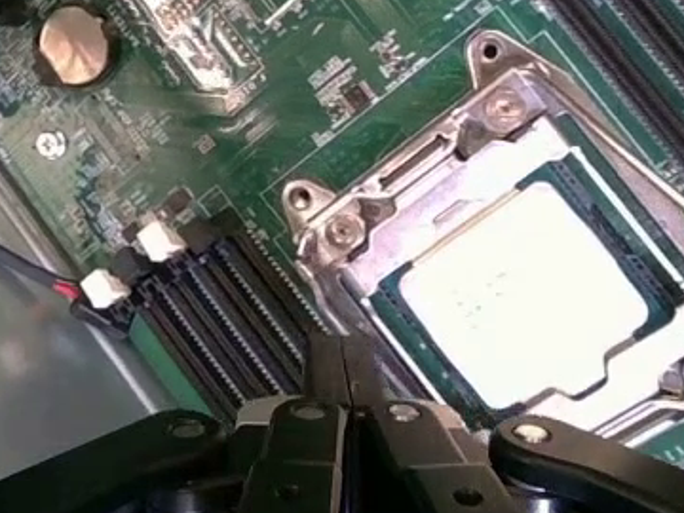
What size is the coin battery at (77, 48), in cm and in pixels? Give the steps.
Real size ≈ 2.2 cm
Edge pixels: (57, 8), (94, 83)
Size in the image = √((94 − 57)² + (83 − 8)²) = 84 px
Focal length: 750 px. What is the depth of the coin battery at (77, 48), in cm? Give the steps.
Distance = focal length × real size ÷ size in the image = 750 × 2.2 ÷ 84 = 19.6 cm
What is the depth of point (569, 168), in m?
0.16
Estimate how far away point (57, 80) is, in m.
0.19
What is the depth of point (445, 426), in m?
0.11
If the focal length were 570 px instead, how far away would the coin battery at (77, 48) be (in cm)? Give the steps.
Distance = focal length × real size ÷ size in the image = 570 × 2.2 ÷ 84 = 14.9 cm
